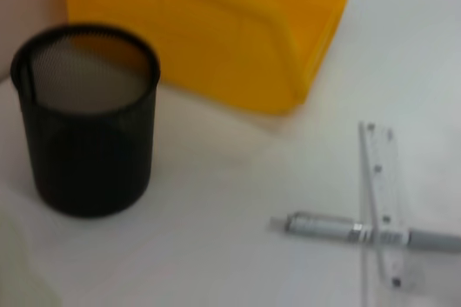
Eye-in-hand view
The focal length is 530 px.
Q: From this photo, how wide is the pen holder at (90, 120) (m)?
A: 0.074 meters
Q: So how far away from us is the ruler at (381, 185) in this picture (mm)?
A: 404 millimeters
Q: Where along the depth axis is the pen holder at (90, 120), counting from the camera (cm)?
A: 28.5 centimeters
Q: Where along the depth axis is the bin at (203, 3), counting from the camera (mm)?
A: 377 millimeters
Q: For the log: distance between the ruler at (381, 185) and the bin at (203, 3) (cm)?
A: 19.2 centimeters
